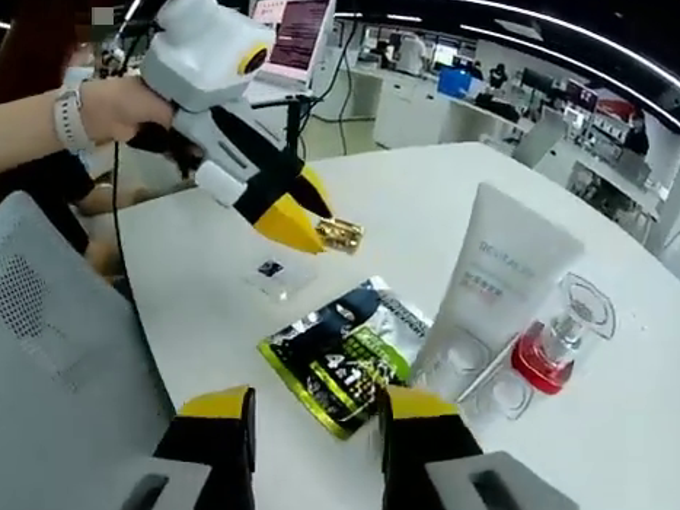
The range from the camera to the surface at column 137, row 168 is 125.4 centimetres.
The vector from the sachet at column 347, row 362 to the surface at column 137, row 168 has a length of 151.2 centimetres.
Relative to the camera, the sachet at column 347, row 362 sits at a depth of 25.7 centimetres.
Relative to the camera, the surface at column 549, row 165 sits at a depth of 176.0 centimetres.
